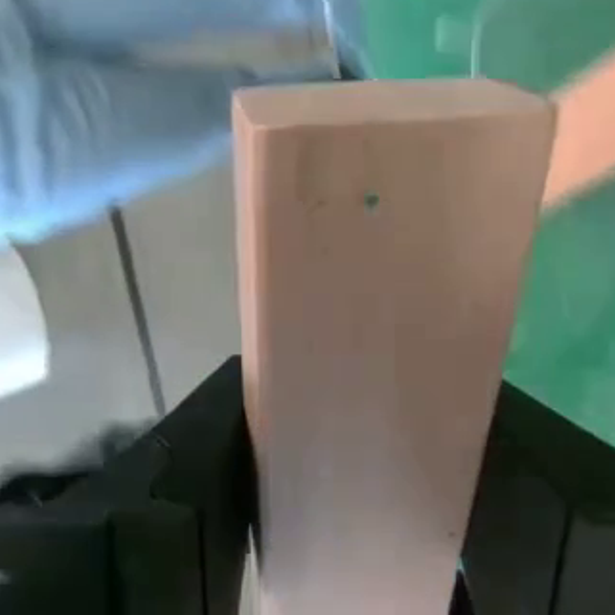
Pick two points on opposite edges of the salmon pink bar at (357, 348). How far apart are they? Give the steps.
Real span ~ 3.1 cm
Edge pixels: (241, 351), (505, 345)
Span in the image = sqrt((505 - 241)**2 + (351 - 345)**2) = 264 px
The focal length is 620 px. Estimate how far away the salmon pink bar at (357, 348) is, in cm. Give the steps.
Depth = focal length * real span / span in the image = 620 * 3.1 / 264 = 7.3 cm
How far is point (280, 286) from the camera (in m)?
0.07
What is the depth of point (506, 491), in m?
0.07
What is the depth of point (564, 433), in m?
0.07
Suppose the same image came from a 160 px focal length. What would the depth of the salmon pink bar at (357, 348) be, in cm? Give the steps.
Depth = focal length * real span / span in the image = 160 * 3.1 / 264 = 1.9 cm
